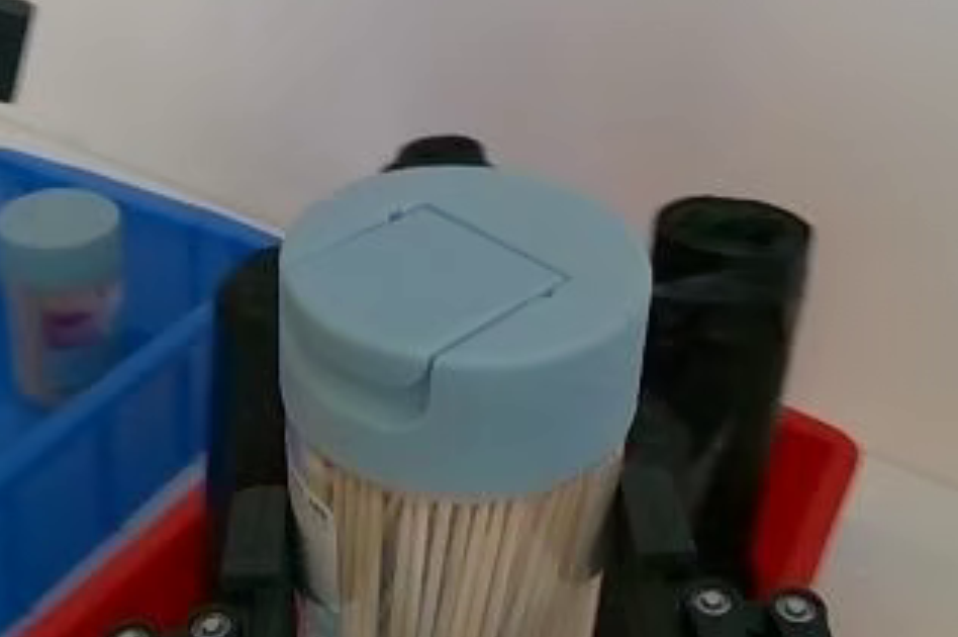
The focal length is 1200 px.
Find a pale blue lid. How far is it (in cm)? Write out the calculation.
Position in the image: (462, 301)
Endpoints: (283, 332), (644, 332)
Apparent span = 644 - 283 = 361 px
Physical span: about 4.3 cm
Depth = focal length * physical span / apparent span = 1200 * 4.3 / 361 = 14.3 cm
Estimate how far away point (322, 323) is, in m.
0.138
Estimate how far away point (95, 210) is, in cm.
49.1
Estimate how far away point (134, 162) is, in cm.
70.7
